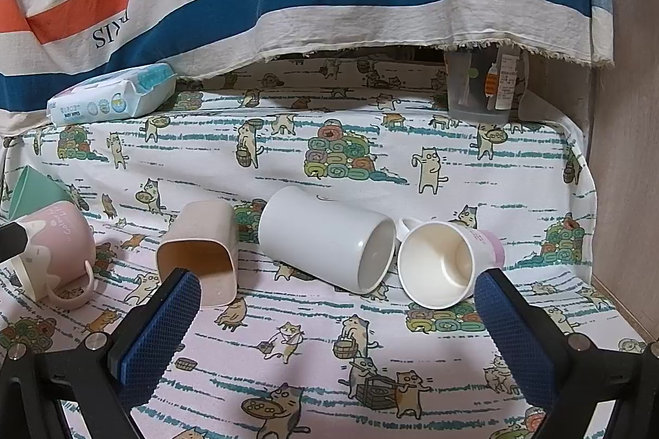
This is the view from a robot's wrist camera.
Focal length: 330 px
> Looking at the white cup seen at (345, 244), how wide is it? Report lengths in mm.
70 mm.
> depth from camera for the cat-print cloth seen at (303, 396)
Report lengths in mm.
178 mm.
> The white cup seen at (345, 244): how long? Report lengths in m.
0.131 m.
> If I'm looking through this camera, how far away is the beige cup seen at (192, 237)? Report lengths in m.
0.248 m.
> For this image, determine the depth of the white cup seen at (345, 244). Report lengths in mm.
267 mm.
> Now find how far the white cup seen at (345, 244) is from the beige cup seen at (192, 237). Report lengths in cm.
12.5 cm.
